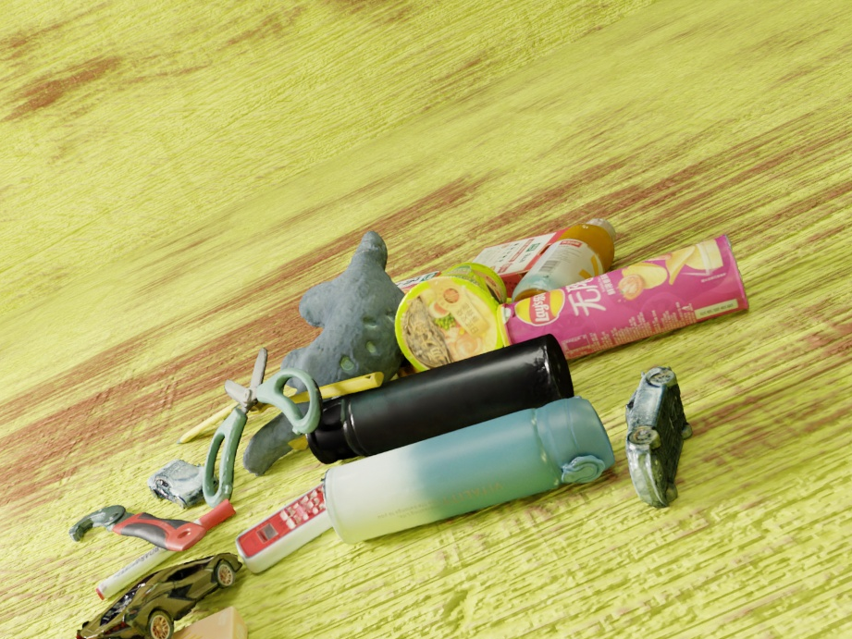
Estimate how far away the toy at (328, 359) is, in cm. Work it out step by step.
Opposite edges: (245, 451), (403, 296)
Actual span across the line of sight ≈ 24.5 cm
Apparent span = sqrt((403 - 245)^2 + (451 - 296)^2) = 221 px
Focal length ≈ 850 px
Depth = focal length * actual span / apparent span = 850 * 24.5 / 221 = 94.2 cm
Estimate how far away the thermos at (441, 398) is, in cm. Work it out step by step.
Opposite edges: (308, 440), (568, 363)
Actual span across the line of sight ≈ 24.9 cm
Apparent span = sqrt((568 - 308)^2 + (440 - 363)^2) = 271 px
Depth = focal length * actual span / apparent span = 850 * 24.9 / 271 = 78.1 cm
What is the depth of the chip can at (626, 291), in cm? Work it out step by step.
Opposite edges: (512, 343), (739, 270)
Actual span across the line of sight ≈ 21.9 cm
Apparent span = sqrt((739 - 512)^2 + (343 - 270)^2) = 238 px
Depth = focal length * actual span / apparent span = 850 * 21.9 / 238 = 78.2 cm
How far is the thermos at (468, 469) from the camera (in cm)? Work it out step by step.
Opposite edges: (327, 508), (607, 433)
Actual span across the line of sight ≈ 22.3 cm
Apparent span = sqrt((607 - 327)^2 + (508 - 433)^2) = 290 px
Depth = focal length * actual span / apparent span = 850 * 22.3 / 290 = 65.4 cm
